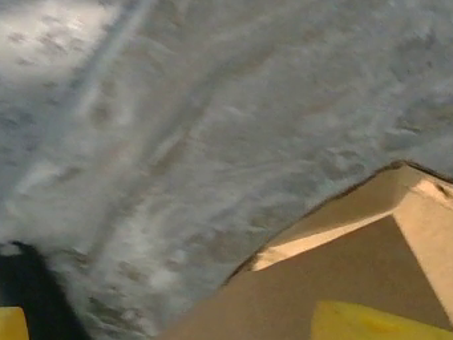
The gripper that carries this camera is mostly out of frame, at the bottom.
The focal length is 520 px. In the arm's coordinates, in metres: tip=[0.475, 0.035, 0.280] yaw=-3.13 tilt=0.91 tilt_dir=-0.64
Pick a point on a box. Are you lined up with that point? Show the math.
Box: pixel (405, 266)
Where the gripper would land if it went straight down: (379, 260)
Gap right in the image ≈ 0.006 m
Gap up in the image ≈ -0.002 m
Image right, in the arm's axes = (cos(yaw), sin(yaw)) = (cos(-3.13), sin(-3.13)) = (-1.000, -0.012)
Image up, in the arm's axes = (-sin(yaw), cos(yaw)) = (0.012, -1.000)
Move = gap right * image right + gap up * image up = 0.006 * (-1.000, -0.012) + (-0.002) * (0.012, -1.000) = (-0.006, 0.002) m
Goal = tip + move = (0.475, 0.035) + (-0.006, 0.002) = (0.469, 0.037) m
Distance to move = sqrt((-0.006)^2 + 0.002^2) = 0.006 m
Lined up (within 0.02 m)? 0.006 < 0.02, so yes
